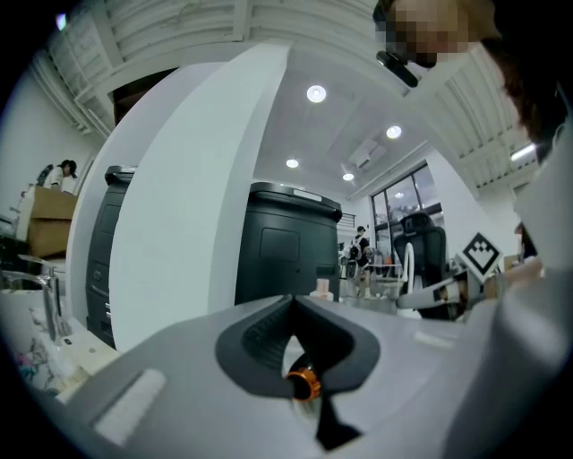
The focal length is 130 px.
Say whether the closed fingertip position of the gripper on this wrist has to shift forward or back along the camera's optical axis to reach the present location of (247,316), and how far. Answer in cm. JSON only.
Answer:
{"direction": "back", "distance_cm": 4.1}

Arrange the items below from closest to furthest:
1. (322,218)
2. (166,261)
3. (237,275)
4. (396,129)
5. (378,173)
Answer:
(166,261), (237,275), (322,218), (396,129), (378,173)

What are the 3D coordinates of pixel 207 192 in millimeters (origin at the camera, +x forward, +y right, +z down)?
(193, -131, -59)

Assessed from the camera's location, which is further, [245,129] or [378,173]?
[378,173]

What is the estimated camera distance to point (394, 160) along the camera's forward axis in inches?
165.84

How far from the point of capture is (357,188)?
6364 millimetres

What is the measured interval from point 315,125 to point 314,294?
5361mm

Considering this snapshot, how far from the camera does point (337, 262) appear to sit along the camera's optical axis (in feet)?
2.07

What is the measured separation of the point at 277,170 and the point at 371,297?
5878mm

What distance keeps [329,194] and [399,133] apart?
13.732 feet

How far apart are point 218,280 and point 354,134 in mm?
5698

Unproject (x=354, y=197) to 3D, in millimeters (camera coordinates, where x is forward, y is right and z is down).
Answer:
(6603, 3430, -1637)

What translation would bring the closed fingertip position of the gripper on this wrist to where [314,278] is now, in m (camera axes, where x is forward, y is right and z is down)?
(0.429, 0.100, 0.154)

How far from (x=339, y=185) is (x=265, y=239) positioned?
6933mm

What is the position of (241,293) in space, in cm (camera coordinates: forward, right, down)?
(44.0, -17.0, 23.2)

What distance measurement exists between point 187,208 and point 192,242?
0.06 meters

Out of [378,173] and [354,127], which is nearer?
[354,127]

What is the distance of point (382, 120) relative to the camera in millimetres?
3183

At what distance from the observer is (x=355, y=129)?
12.500ft

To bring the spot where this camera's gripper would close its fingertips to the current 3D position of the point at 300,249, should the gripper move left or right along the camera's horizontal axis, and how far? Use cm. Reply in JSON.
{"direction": "right", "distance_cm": 3.9}

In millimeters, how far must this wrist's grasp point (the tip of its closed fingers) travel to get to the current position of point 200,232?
162

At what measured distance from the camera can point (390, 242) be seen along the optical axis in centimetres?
482.0

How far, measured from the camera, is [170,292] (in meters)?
0.15

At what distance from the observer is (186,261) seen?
0.17m

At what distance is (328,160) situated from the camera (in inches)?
206.82

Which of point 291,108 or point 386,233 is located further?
point 386,233

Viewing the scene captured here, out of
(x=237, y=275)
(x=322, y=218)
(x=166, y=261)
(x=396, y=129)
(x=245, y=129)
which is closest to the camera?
(x=166, y=261)
